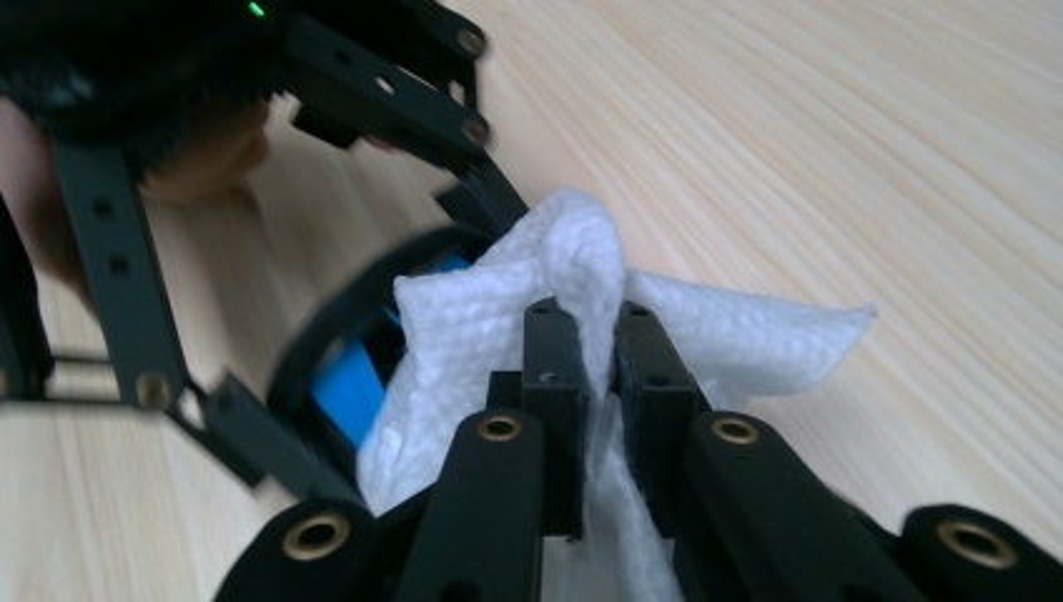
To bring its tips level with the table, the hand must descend 4.4 cm.
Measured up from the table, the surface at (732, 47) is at 0.0 cm.
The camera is 14.4 cm above the table.
